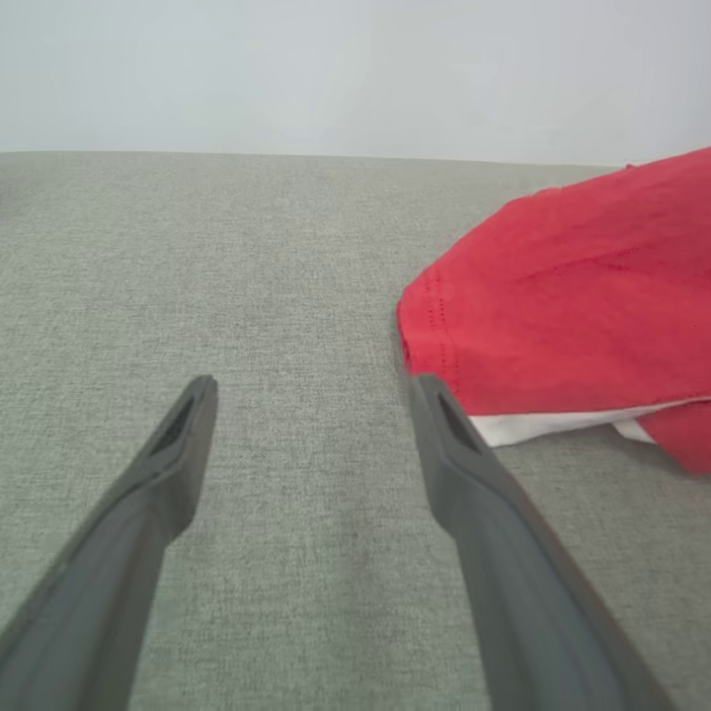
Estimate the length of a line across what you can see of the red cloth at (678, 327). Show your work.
True span ≈ 12.2 cm
Edges: (651, 163), (703, 471)
Apparent span = √((703 - 651)² + (471 - 163)²) = 312 px
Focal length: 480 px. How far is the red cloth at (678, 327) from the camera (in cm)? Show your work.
Distance = focal length · true span / apparent span = 480 · 12.2 / 312 = 18.8 cm
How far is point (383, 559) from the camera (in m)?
0.157
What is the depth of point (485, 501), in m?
0.078
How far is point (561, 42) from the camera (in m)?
0.526
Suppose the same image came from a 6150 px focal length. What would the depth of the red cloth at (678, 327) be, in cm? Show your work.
Distance = focal length · true span / apparent span = 6150 · 12.2 / 312 = 240.5 cm
